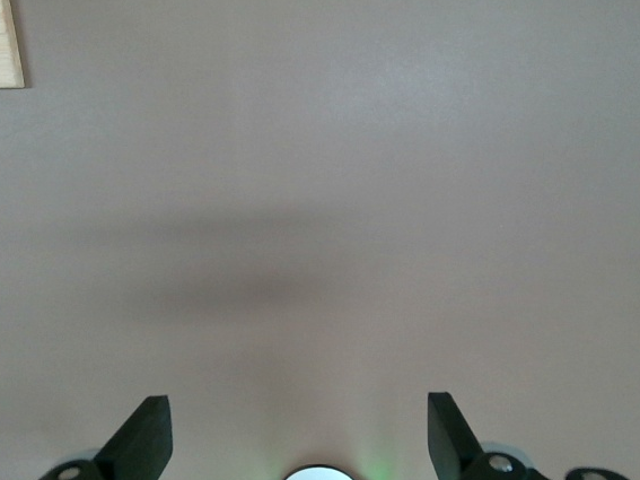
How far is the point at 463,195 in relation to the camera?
23.91 inches

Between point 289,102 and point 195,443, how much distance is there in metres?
0.556

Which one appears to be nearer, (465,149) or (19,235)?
(465,149)

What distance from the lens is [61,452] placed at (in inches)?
28.40

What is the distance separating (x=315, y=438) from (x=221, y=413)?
0.156m

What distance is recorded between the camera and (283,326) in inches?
25.99

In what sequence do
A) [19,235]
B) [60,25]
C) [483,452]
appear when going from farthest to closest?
[19,235]
[60,25]
[483,452]

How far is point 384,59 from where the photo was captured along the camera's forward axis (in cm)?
57.0

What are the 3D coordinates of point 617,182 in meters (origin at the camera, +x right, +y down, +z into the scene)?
(0.416, -0.080, 0.596)

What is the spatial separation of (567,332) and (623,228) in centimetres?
17.2

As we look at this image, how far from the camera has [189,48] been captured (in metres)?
0.574

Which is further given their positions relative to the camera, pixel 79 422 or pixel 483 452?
pixel 79 422

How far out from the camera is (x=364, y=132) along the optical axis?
592 millimetres

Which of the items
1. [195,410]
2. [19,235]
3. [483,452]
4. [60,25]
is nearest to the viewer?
[483,452]

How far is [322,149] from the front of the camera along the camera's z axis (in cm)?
59.9

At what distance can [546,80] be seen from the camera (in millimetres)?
569

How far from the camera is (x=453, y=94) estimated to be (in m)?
0.577

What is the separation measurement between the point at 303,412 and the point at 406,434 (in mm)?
171

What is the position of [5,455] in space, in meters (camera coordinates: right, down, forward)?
(-0.521, 0.357, 0.726)

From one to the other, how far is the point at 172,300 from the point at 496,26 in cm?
58.8

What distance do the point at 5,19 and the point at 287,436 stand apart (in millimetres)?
708

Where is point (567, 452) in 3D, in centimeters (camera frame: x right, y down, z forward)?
(40.3, 34.6, 69.4)
